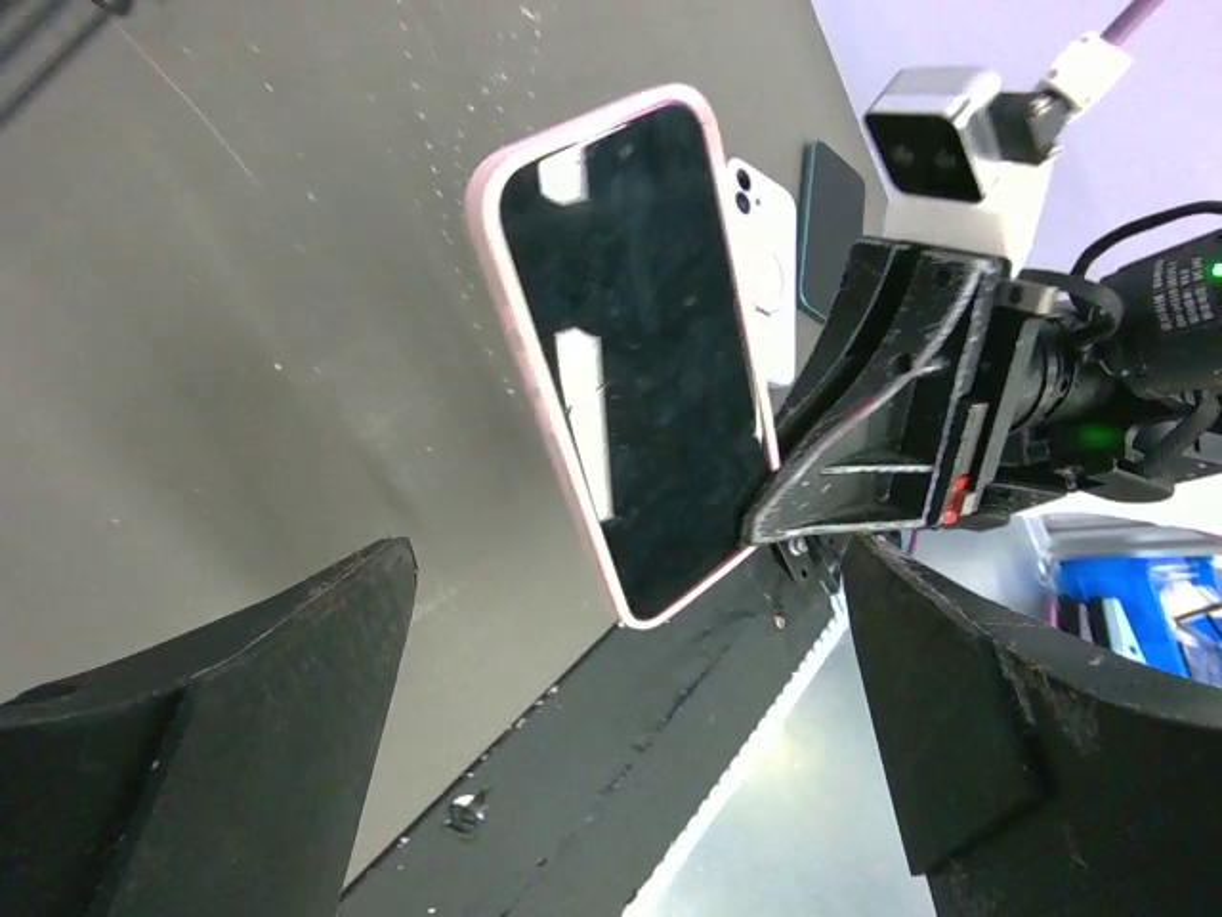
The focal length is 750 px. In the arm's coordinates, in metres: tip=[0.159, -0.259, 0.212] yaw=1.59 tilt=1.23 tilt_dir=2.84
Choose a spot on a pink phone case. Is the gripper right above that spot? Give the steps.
Pink phone case: pixel (592, 125)
Where the gripper would land: (302, 596)
Offset right in the image: about -0.004 m
Offset up in the image: about 0.101 m
Image right, in the arm's axes = (cos(yaw), sin(yaw)) = (cos(1.59), sin(1.59)) = (-0.019, 1.000)
Image up, in the arm's axes = (-sin(yaw), cos(yaw)) = (-1.000, -0.019)
Move = offset right * image right + offset up * image up = -0.004 * (-0.019, 1.000) + 0.101 * (-1.000, -0.019) = (-0.101, -0.006) m
Goal = tip + move = (0.159, -0.259) + (-0.101, -0.006) = (0.058, -0.265) m
Length of the move = sqrt((-0.101)^2 + (-0.006)^2) = 0.101 m
Lined up (within 0.02 m)? 0.101 >= 0.02, so no
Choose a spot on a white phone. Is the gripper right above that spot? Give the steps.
White phone: pixel (760, 209)
Where the gripper would land: (302, 596)
Offset right in the image: about 0.276 m
Offset up in the image: about 0.275 m
Image right, in the arm's axes = (cos(yaw), sin(yaw)) = (cos(1.59), sin(1.59)) = (-0.019, 1.000)
Image up, in the arm's axes = (-sin(yaw), cos(yaw)) = (-1.000, -0.019)
Move = offset right * image right + offset up * image up = 0.276 * (-0.019, 1.000) + 0.275 * (-1.000, -0.019) = (-0.280, 0.271) m
Goal = tip + move = (0.159, -0.259) + (-0.280, 0.271) = (-0.121, 0.012) m
Length of the move = sqrt((-0.280)^2 + 0.271^2) = 0.390 m
Lined up (within 0.02 m)? 0.390 >= 0.02, so no
